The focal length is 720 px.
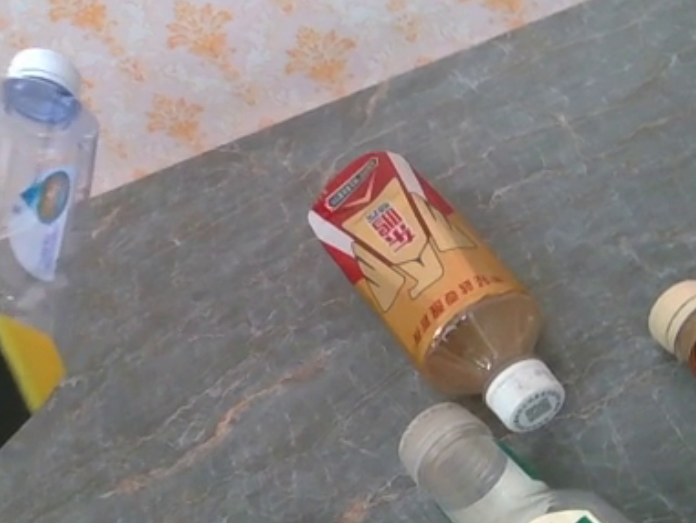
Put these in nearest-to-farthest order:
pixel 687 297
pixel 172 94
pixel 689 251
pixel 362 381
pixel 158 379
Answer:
pixel 687 297
pixel 689 251
pixel 362 381
pixel 158 379
pixel 172 94

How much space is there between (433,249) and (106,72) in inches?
14.33

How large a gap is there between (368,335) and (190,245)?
0.200m

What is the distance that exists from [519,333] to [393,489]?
0.101m

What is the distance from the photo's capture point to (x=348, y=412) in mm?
399

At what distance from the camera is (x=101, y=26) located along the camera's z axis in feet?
1.811

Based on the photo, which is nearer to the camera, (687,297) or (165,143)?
(687,297)

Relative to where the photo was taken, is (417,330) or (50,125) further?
(417,330)

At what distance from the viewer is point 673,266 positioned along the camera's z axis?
367 mm

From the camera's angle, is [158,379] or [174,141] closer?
[158,379]

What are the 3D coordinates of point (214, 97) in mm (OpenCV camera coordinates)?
(-113, -137, 601)

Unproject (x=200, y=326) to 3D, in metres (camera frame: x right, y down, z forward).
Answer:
(-0.105, 0.046, 0.498)

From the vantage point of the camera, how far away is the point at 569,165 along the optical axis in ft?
1.427

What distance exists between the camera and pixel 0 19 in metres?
0.550

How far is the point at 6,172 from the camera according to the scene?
0.278 meters

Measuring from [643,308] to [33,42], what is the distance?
1.606 ft

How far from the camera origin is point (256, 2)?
1.746ft

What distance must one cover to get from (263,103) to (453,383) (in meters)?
0.342

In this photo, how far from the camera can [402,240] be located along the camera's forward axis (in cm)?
37.3

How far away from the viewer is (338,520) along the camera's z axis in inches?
14.24

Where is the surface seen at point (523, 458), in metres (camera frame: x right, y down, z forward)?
(0.082, 0.093, 0.341)

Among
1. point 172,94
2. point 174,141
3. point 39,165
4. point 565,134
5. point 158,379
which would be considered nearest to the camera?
point 39,165

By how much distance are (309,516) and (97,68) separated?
1.341 feet
